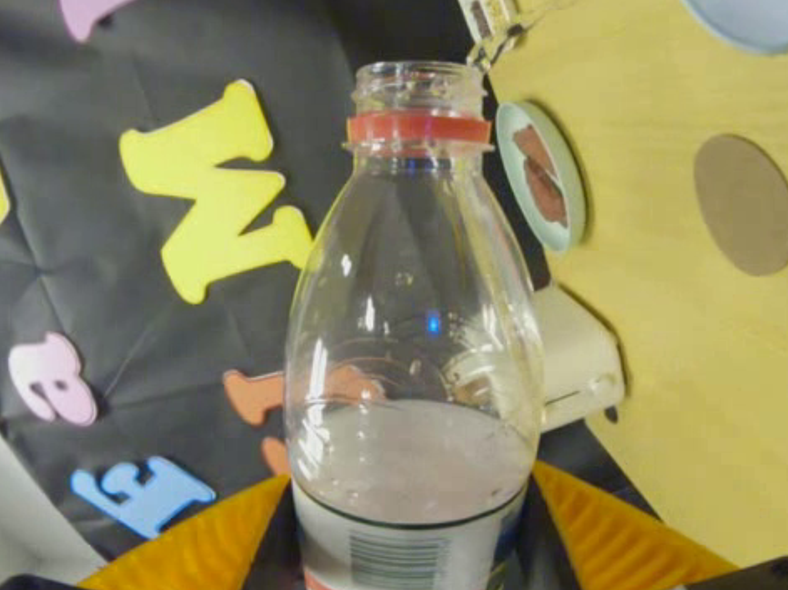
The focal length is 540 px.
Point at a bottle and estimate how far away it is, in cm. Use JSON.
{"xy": [410, 365], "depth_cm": 9.9}
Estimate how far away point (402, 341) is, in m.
0.099
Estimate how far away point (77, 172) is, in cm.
82.6
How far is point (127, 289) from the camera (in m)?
0.876
